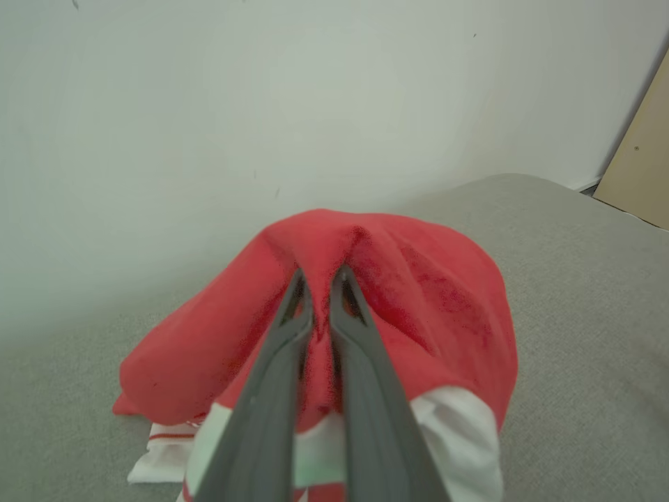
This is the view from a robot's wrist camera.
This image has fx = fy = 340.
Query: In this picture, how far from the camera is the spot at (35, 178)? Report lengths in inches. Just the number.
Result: 12.4
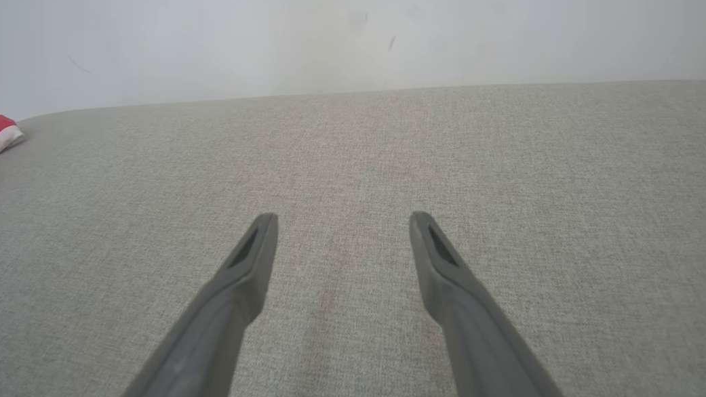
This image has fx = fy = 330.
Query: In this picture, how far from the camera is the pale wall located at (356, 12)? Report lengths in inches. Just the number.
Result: 16.4
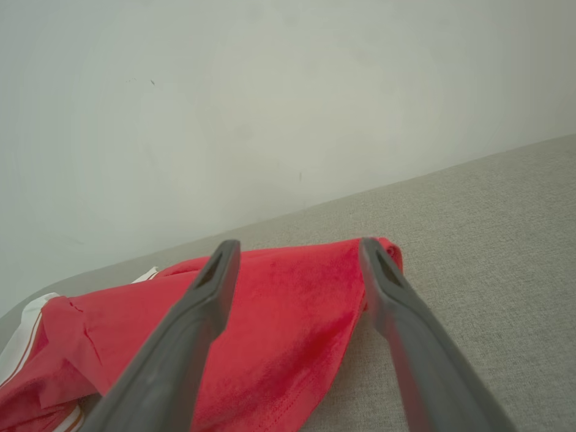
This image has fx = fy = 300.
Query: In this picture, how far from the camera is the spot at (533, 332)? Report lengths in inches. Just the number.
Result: 6.6
